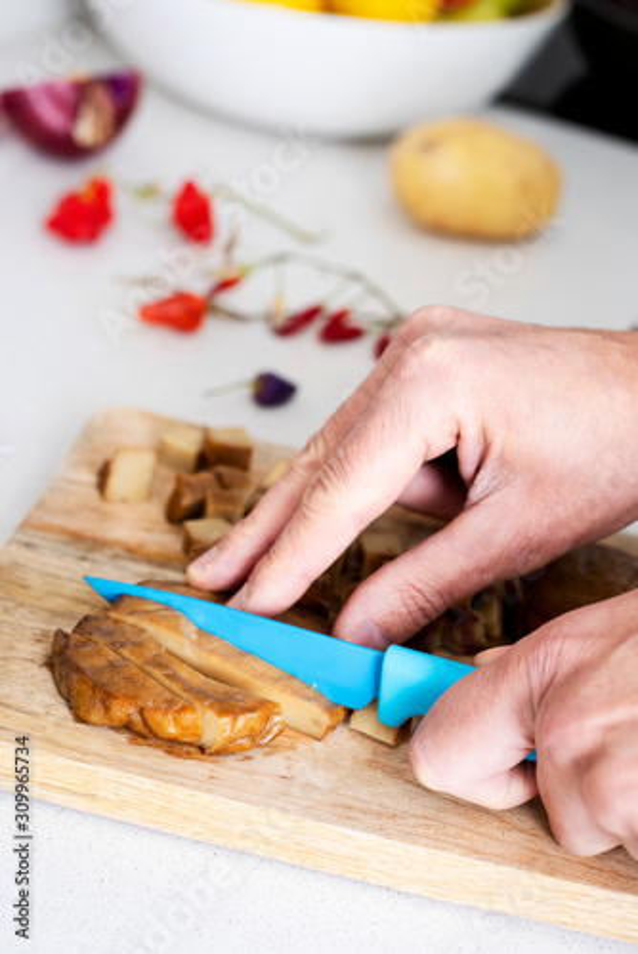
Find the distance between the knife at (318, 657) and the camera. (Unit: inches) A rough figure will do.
23 in
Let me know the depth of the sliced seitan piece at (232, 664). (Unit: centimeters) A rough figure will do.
59 cm
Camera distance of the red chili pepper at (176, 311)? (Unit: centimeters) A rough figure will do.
82 cm
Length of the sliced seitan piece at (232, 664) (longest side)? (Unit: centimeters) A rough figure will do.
9 cm
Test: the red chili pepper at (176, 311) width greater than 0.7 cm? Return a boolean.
True
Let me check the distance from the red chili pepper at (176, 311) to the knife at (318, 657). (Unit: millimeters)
272 mm
